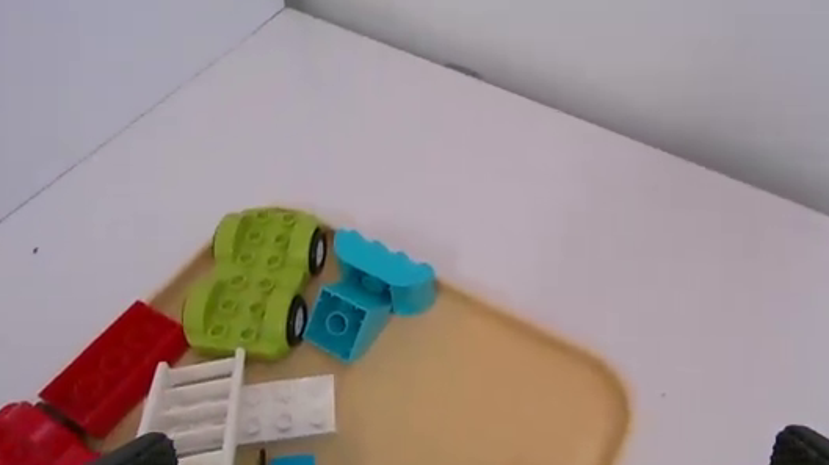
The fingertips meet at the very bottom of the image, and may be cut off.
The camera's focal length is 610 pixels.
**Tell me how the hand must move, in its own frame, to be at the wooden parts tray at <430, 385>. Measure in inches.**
left by 0.9; down by 5.8; forward by 7.8

